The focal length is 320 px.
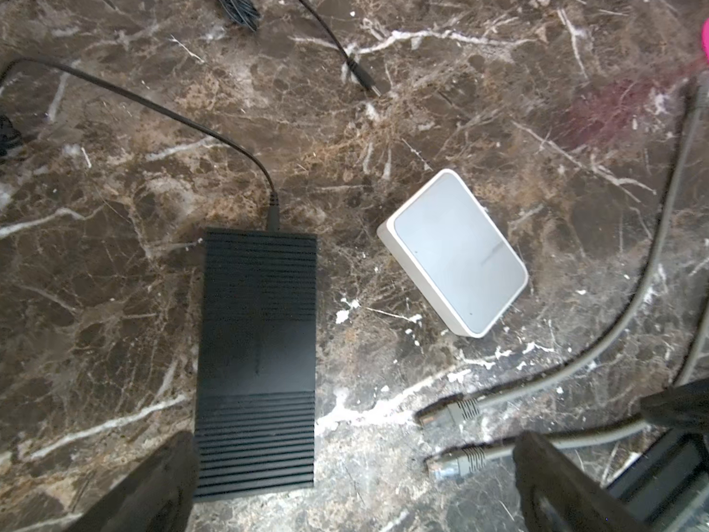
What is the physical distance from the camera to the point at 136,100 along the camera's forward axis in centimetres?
20.8

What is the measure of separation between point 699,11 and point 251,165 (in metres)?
0.538

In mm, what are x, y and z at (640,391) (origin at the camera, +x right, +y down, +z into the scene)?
(258, 106, 289)

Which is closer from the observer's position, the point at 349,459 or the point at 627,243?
the point at 349,459

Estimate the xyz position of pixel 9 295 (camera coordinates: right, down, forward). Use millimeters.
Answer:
(-194, 16, 182)

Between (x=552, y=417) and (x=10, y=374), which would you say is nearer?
(x=10, y=374)

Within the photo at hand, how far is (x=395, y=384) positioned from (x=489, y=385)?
0.079 m

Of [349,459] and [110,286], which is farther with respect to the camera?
[349,459]

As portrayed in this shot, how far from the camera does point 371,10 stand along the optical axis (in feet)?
0.860

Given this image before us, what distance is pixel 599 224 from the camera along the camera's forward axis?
0.298m

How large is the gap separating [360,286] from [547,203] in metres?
0.187

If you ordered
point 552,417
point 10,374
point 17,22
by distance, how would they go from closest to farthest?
point 10,374
point 17,22
point 552,417

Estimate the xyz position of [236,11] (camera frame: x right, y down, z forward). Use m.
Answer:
(-0.080, -0.162, 0.220)

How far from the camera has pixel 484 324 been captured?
0.232m

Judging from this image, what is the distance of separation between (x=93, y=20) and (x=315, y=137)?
15.5cm

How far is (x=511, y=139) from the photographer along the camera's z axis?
28.3 cm

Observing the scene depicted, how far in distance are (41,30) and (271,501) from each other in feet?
1.015

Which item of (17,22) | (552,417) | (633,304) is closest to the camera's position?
(17,22)

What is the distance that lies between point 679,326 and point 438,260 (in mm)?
275

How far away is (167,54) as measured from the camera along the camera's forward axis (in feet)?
0.715

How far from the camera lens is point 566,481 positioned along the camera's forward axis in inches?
2.85

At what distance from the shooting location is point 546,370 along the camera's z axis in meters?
0.266

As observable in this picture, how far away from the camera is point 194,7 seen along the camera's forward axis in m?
0.226
